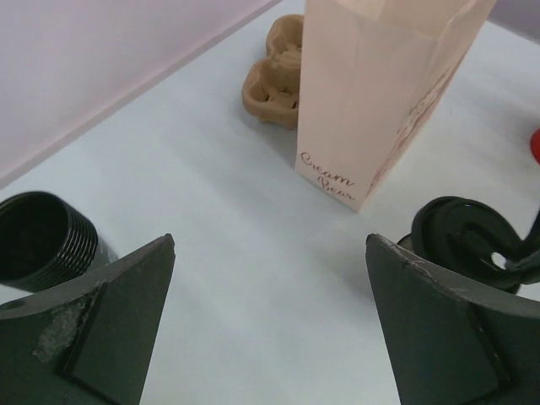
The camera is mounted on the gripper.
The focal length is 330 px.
The straight-line distance between the gripper tips and the bag @ 381,59 is 187 mm.
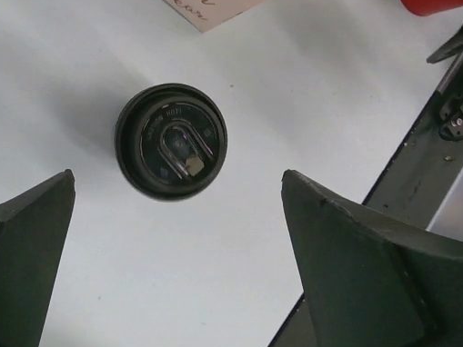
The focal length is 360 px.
The straight-line distance between the gripper tips and the black sip lid @ 170,133 is 108 mm.
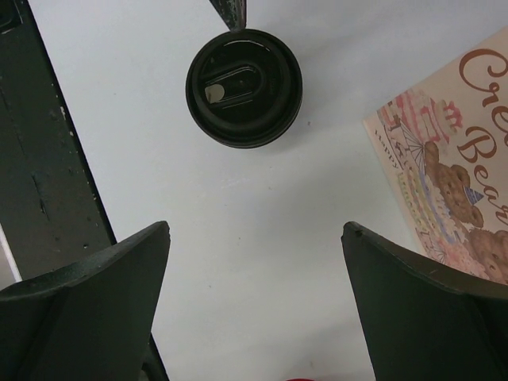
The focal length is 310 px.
The straight-line distance between the gripper tips and the black lid @ 244,78 is 123 mm.
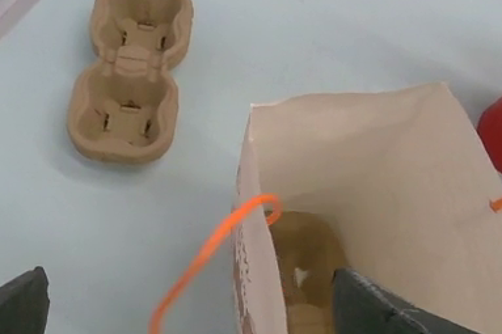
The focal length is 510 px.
The straight-line distance between the gripper tips and the brown pulp cup carrier @ 123,108 is 426 mm.
